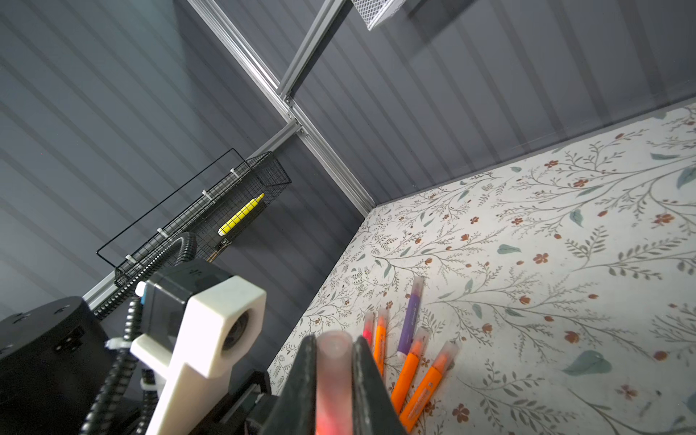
1. Work out how much farther the spot at column 237, row 32 lies from the camera than the spot at column 534, row 295 does.
16.6 in
2. How far are the spot at column 578, row 272 and the spot at column 534, row 295 from each other?
1.9 in
3. Say which is more distant from the camera: the spot at column 578, row 272 or the spot at column 244, row 53.
the spot at column 244, row 53
4. Q: distance between the spot at column 559, row 178 and the spot at column 493, row 346?
10.8 in
5. What's farther from the viewpoint: the spot at column 56, row 243 or the spot at column 559, row 178?
the spot at column 56, row 243
